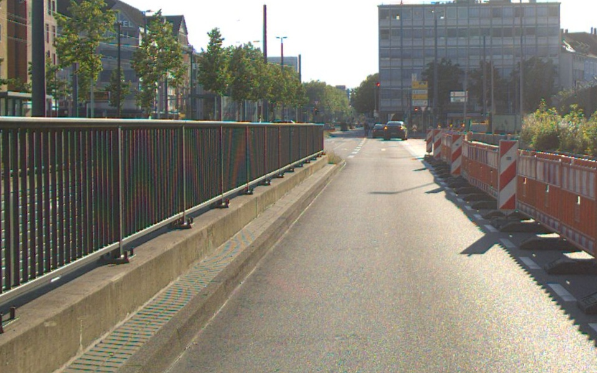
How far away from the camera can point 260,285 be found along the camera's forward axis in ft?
31.3

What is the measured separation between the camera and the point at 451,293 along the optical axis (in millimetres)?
8997

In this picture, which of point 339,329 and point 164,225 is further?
point 164,225

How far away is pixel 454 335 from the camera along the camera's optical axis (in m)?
7.33

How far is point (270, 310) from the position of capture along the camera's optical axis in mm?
8262

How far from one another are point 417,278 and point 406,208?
28.0 ft

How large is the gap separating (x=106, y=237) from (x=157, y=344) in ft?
3.58

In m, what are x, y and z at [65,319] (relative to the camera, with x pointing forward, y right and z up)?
(5.60, -1.24, -0.67)

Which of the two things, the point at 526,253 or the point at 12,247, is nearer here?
the point at 12,247

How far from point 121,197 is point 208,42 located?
42617 mm

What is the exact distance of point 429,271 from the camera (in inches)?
405

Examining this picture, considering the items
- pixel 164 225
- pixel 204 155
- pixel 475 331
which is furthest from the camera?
pixel 204 155

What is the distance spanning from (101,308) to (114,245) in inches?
40.4

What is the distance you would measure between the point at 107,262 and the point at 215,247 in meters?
3.12

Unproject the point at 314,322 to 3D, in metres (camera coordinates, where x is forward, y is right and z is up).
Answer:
(7.81, 0.13, -0.99)

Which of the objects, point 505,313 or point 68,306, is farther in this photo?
point 505,313

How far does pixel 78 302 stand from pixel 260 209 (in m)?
8.84

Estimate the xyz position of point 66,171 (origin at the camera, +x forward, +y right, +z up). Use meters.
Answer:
(6.34, -1.41, 0.10)

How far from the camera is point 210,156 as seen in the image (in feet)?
38.0

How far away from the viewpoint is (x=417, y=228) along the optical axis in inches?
582

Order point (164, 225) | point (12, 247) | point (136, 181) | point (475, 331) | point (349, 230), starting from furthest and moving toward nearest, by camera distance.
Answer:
point (349, 230) → point (164, 225) → point (136, 181) → point (475, 331) → point (12, 247)

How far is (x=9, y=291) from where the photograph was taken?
17.5 feet

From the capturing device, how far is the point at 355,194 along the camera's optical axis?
2168 cm
